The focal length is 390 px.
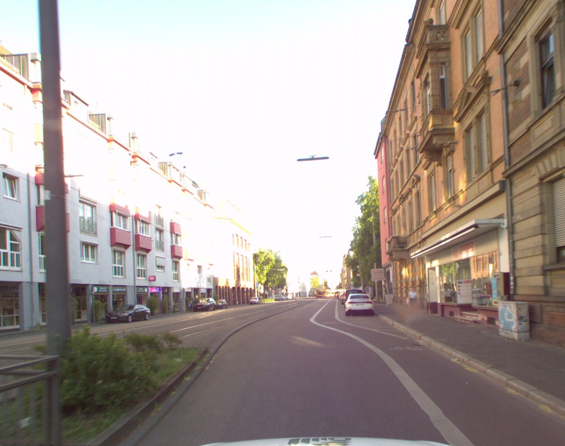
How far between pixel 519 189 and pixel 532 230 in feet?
4.63

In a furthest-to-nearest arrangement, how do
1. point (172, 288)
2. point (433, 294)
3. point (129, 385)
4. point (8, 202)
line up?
point (172, 288), point (8, 202), point (433, 294), point (129, 385)

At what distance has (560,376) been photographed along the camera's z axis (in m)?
5.55

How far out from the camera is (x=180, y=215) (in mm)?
50932

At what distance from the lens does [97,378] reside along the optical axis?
189 inches

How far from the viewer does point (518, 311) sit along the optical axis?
9548mm

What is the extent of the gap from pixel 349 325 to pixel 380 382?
12.5m

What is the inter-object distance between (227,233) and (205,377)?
6723cm

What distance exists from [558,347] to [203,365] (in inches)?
314

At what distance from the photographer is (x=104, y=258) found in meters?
34.4

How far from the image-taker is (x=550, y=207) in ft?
31.2

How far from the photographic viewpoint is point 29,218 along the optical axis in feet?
88.0

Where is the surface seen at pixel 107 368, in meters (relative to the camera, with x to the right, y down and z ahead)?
(-2.19, 1.81, 4.84)

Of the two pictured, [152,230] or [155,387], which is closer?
[155,387]

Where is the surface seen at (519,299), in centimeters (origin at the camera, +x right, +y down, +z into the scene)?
(669, 210, 1023)

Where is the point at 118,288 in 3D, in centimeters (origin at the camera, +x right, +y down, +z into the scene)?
(-1558, 635, 3824)

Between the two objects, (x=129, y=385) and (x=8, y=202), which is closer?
(x=129, y=385)

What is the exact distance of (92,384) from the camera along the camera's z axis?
189 inches

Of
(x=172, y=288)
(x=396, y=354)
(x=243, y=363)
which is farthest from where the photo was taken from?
(x=172, y=288)

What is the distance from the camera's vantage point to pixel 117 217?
36647 mm

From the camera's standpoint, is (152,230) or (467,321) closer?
(467,321)

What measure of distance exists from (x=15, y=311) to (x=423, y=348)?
1142 inches

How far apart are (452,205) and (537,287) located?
777 cm
